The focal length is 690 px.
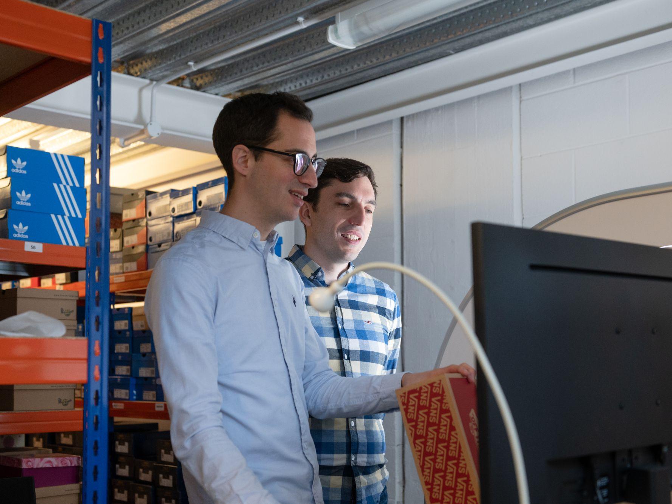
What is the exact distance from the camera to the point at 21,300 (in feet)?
9.26

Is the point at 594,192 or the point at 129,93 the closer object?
the point at 594,192

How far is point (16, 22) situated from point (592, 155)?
223 centimetres

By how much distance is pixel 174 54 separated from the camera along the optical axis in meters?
3.31

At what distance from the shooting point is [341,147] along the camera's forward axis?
3.92 meters

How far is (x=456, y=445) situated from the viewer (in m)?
1.11

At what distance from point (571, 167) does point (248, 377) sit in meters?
1.99

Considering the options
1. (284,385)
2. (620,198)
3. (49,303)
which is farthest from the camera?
(49,303)

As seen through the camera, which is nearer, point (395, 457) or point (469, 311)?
point (469, 311)

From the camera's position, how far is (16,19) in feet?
4.82

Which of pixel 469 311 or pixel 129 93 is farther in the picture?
pixel 129 93

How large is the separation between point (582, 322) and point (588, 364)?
0.05 m

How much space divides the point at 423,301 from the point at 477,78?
1088 mm

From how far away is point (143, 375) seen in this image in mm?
3792

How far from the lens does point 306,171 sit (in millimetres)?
1637

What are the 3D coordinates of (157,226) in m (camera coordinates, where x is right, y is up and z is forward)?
(-0.99, 0.14, 3.79)

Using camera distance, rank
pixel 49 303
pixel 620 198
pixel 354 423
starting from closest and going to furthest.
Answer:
1. pixel 354 423
2. pixel 620 198
3. pixel 49 303

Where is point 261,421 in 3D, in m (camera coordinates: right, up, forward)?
(-0.15, -0.35, 1.42)

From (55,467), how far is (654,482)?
2734mm

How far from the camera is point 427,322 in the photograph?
3362 mm

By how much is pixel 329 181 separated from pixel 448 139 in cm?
119

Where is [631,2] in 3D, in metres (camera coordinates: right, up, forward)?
(1.04, 0.88, 2.45)

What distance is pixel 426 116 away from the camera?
3493 mm
